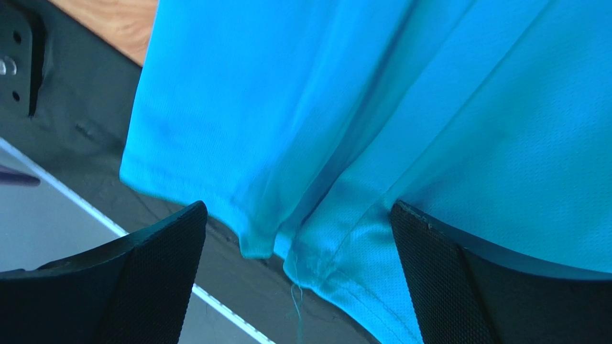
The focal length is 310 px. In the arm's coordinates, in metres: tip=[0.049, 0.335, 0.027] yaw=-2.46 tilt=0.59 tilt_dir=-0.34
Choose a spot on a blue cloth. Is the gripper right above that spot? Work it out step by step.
Blue cloth: at (326, 108)
Spot straight below the gripper: (305, 200)
Error right in the image ≈ 0.010 m
Error up in the image ≈ 0.045 m
Image right, in the arm's axes = (cos(yaw), sin(yaw)) = (cos(-2.46), sin(-2.46)) = (-0.777, -0.630)
Image up, in the arm's axes = (-sin(yaw), cos(yaw)) = (0.630, -0.777)
Move = error right × image right + error up × image up = 0.010 × (-0.777, -0.630) + 0.045 × (0.630, -0.777) = (0.021, -0.041) m
Goal = tip + move = (0.049, 0.335) + (0.021, -0.041) = (0.070, 0.294) m
Distance to move = √(0.021² + (-0.041)²) = 0.046 m
Lined up (within 0.02 m)? 0.046 ≥ 0.02, so no
